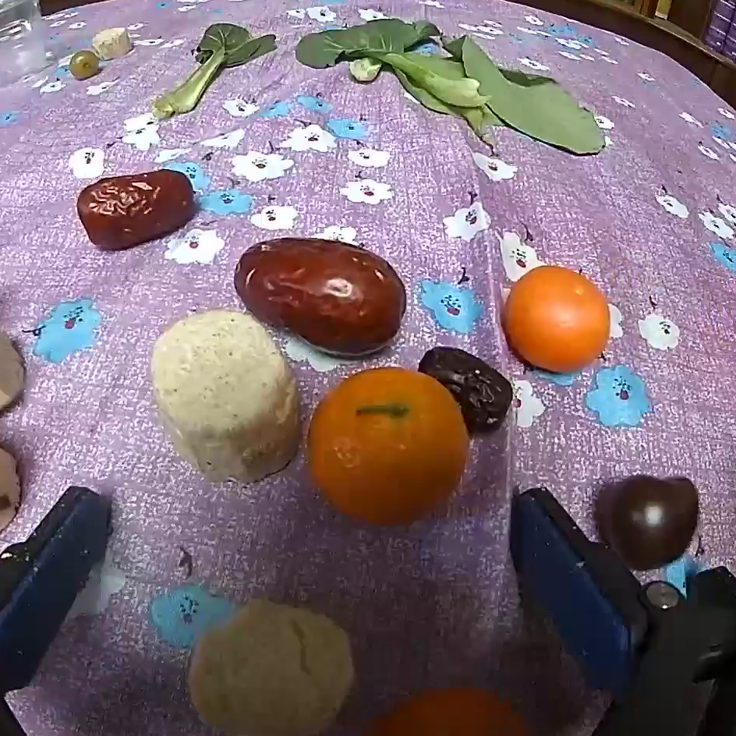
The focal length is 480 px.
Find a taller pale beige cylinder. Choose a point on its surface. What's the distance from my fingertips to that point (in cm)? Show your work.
Where the fingertips would meet: pixel (308, 477), depth ≈ 13.1 cm
Taller pale beige cylinder: pixel (226, 406), depth ≈ 9.7 cm
Forward = object depth - fingertip depth = 9.7 - 13.1 = -3.4 cm
Right of the fingertips ≈ -1.7 cm
Down from the fingertips ≈ -2.4 cm
Total distance = √(forward² + right² + down²) = √((-3.4)² + (-1.7)² + (-2.4)²) = 4.5 cm
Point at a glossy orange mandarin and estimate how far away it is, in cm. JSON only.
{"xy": [387, 444], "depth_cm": 9.3}
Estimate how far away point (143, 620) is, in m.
0.094
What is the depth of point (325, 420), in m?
0.100
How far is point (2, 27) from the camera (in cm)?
26.6
